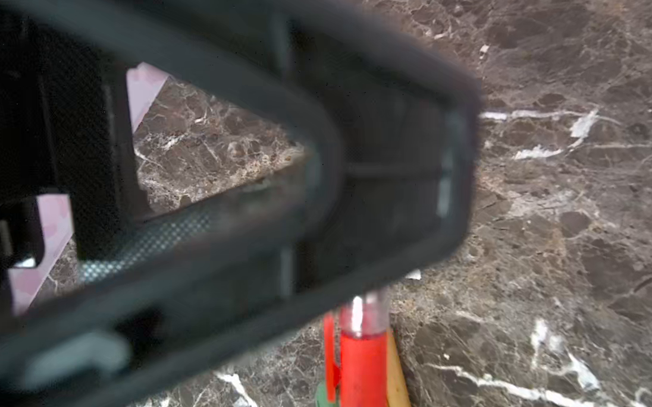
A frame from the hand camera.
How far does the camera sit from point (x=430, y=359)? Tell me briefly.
Looks like 9.5 inches.
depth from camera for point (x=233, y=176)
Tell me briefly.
Close to 15.1 inches.
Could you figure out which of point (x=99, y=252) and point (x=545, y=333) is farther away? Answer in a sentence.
That would be point (x=545, y=333).
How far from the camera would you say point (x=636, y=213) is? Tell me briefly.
Roughly 8.7 inches.
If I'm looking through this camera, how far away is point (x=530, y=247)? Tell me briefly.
Close to 9.5 inches.
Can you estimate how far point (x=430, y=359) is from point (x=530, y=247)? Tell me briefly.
Looks like 3.6 inches.
